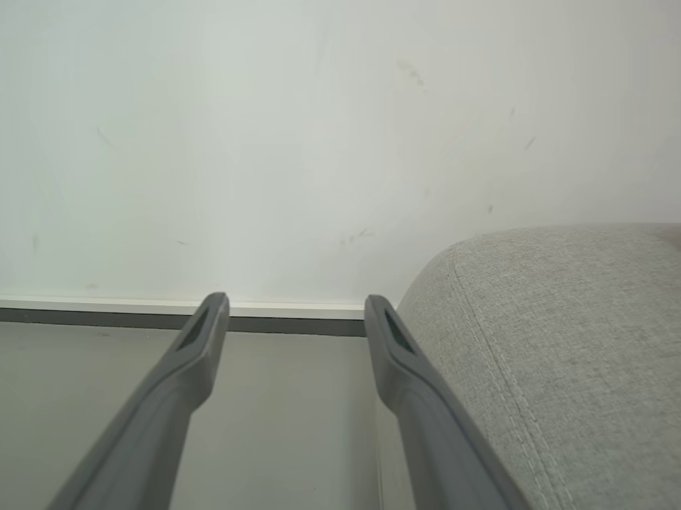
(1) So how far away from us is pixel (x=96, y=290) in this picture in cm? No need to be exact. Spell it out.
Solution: sixty-one centimetres
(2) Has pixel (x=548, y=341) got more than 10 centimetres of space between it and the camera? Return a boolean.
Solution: true
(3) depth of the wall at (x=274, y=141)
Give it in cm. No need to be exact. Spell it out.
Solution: forty-eight centimetres
